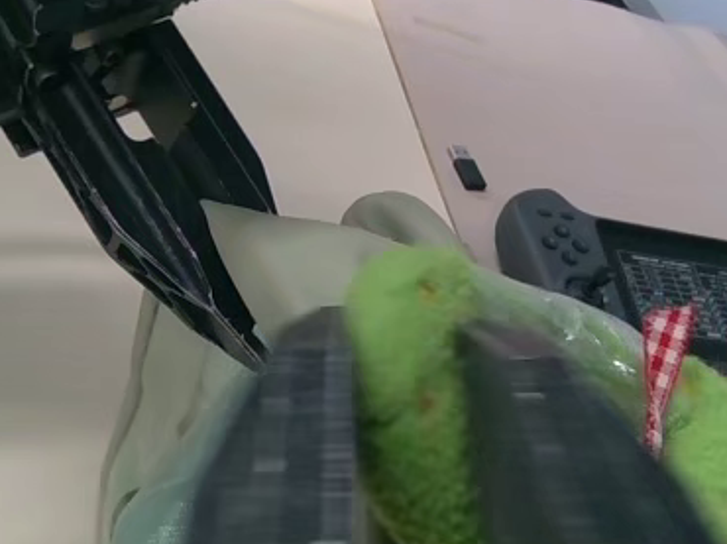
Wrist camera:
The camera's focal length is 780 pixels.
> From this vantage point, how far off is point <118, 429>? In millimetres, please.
It's 270 millimetres away.
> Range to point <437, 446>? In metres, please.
Point <437, 446> sits about 0.092 metres away.
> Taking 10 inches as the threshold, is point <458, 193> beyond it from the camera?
yes
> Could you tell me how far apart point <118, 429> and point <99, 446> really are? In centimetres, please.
About 0.9 centimetres.
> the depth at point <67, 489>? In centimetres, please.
It's 25.6 centimetres away.
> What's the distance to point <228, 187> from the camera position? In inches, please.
Point <228, 187> sits about 6.8 inches away.
